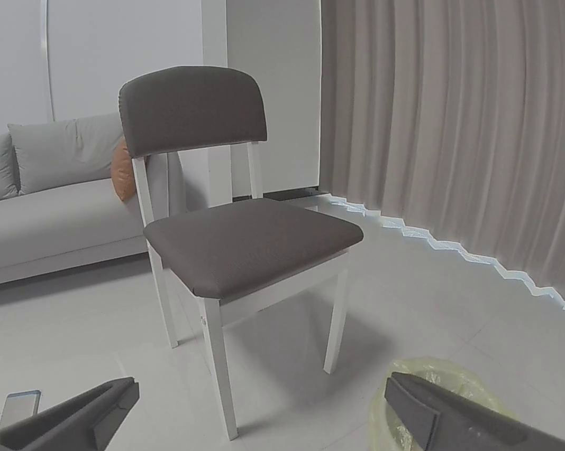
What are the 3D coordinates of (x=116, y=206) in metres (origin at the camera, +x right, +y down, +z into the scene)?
(-0.676, -0.088, 1.003)

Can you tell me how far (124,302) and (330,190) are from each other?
6.301 feet

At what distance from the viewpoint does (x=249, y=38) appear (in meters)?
1.785

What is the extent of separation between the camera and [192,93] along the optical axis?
0.607m

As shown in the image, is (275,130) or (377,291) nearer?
(377,291)

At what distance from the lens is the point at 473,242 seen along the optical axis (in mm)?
1386

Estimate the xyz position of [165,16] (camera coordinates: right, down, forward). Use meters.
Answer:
(-0.641, -1.238, 1.287)

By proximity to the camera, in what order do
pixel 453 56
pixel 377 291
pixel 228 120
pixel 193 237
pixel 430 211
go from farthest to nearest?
pixel 430 211 → pixel 453 56 → pixel 377 291 → pixel 228 120 → pixel 193 237

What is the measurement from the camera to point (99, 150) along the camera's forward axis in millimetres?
1279

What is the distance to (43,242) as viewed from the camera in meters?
0.868

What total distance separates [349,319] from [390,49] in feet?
5.688

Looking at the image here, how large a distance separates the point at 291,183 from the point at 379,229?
892mm

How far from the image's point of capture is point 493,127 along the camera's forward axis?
1187 mm

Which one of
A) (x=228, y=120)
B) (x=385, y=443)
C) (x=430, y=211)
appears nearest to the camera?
(x=385, y=443)

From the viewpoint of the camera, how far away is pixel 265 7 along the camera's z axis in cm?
176.7

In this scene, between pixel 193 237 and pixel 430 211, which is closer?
pixel 193 237

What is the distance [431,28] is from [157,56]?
1.670m

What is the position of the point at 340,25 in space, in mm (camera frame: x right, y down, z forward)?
(484, -1581, 1897)

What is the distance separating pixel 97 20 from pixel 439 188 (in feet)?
7.759

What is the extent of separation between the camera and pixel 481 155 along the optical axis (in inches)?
51.58

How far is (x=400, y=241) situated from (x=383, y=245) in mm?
155

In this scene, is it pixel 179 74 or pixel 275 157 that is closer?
pixel 179 74

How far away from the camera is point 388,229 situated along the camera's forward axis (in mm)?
1807
